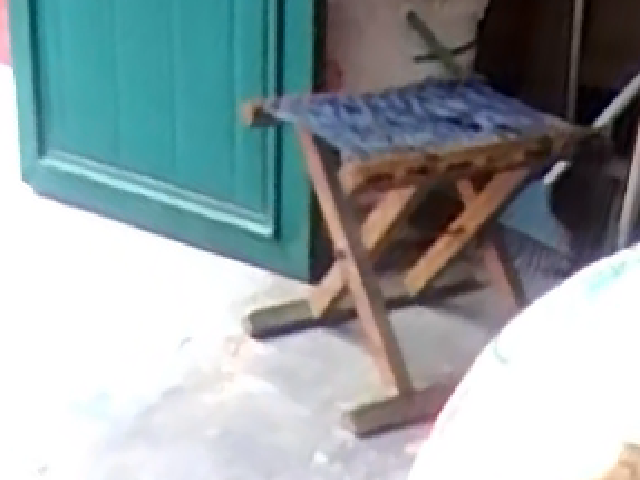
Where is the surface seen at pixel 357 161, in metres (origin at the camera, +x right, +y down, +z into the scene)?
(0.037, -0.076, 1.272)

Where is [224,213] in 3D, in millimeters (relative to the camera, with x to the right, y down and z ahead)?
(-127, -35, 1721)

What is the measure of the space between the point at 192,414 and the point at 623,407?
52.7 cm

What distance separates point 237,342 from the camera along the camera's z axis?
5.129ft

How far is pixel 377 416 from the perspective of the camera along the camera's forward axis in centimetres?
139.8

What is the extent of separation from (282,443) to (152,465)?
0.430 feet

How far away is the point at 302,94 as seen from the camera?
1.491m

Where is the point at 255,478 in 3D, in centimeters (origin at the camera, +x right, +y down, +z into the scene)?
(-6.1, 22.3, 122.9)

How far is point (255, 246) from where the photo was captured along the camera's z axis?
1.711 m

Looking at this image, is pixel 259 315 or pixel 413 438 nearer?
pixel 413 438

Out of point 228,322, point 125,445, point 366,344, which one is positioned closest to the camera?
point 125,445

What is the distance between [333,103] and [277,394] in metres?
0.328

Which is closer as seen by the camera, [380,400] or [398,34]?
[380,400]

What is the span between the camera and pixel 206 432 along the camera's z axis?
1.319m

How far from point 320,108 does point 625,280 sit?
50.6cm

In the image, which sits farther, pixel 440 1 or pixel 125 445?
pixel 440 1

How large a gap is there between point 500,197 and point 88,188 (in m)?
0.726

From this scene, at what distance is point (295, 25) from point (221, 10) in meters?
0.127

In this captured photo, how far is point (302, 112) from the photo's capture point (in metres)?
1.411

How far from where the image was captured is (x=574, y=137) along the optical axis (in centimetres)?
143.0

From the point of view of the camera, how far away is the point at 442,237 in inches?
61.14

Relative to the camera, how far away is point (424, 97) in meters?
1.481

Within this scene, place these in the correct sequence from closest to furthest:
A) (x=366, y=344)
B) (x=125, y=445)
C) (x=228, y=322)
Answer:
(x=125, y=445) < (x=366, y=344) < (x=228, y=322)
